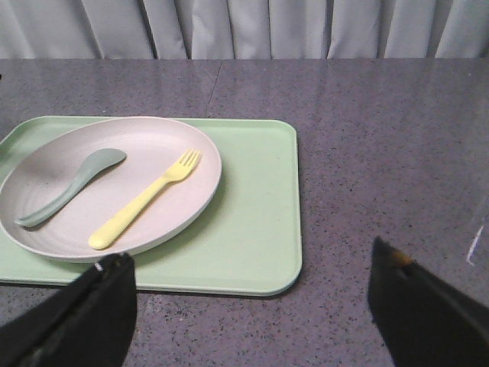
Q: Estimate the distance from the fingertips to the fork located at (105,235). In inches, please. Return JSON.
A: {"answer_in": 10.9}
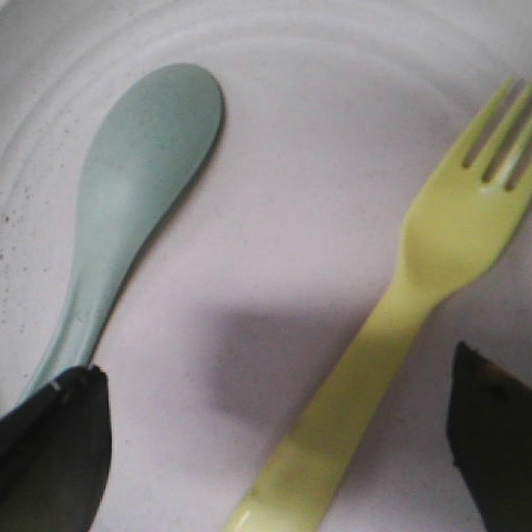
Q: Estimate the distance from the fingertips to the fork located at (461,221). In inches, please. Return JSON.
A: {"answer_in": 2.8}
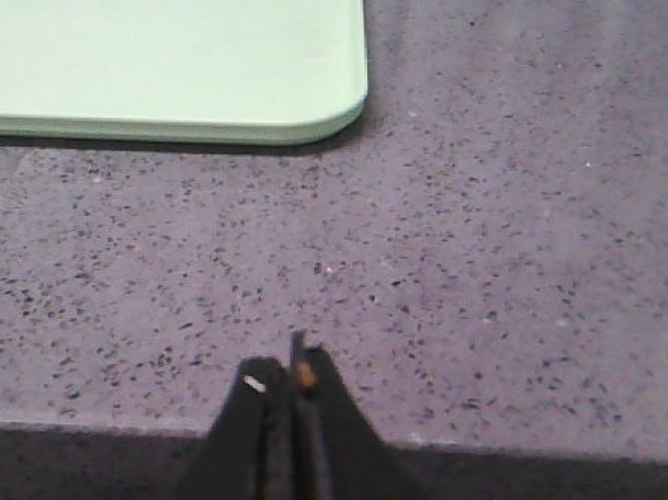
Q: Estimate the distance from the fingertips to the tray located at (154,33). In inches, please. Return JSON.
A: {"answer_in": 11.3}
